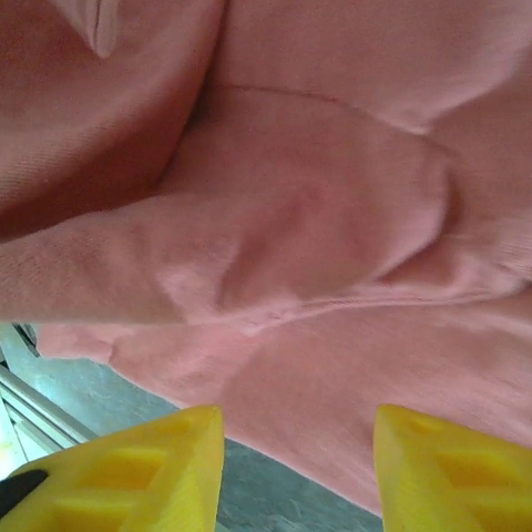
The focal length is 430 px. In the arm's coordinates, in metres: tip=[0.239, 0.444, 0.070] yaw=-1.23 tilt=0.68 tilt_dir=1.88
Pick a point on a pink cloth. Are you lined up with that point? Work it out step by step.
Pink cloth: pixel (302, 287)
Spot straight below the gripper: (399, 330)
Offset right in the image ≈ -0.009 m
Offset up in the image ≈ 0.025 m
Image right, in the arm's axes = (cos(yaw), sin(yaw)) = (cos(-1.23), sin(-1.23)) = (0.334, -0.942)
Image up, in the arm's axes = (-sin(yaw), cos(yaw)) = (0.942, 0.334)
Move = offset right × image right + offset up × image up = -0.009 × (0.334, -0.942) + 0.025 × (0.942, 0.334) = (0.021, 0.017) m
Goal = tip + move = (0.239, 0.444) + (0.021, 0.017) = (0.260, 0.461) m
Distance to move = √(0.021² + 0.017²) = 0.027 m
Lined up (within 0.02 m)? 0.027 ≥ 0.02, so no
